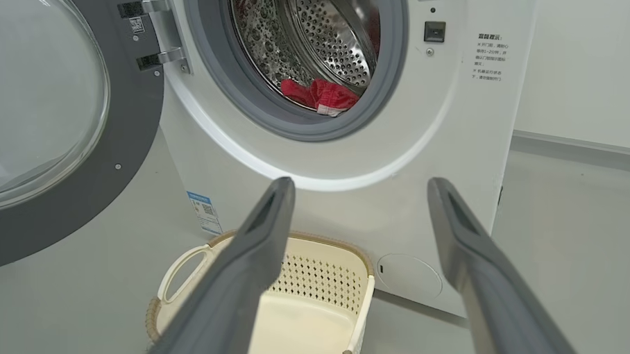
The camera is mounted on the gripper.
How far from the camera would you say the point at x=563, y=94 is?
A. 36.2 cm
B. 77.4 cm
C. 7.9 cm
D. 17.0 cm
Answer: B
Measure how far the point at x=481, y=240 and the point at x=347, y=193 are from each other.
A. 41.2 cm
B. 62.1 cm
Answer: A
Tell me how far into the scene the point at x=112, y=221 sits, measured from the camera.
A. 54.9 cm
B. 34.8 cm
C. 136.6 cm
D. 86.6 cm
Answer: D
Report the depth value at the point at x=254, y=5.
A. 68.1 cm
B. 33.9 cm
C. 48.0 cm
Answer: A
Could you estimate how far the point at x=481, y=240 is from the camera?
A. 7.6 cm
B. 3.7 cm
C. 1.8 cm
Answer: A
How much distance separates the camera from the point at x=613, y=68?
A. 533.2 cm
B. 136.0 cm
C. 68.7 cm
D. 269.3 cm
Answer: C
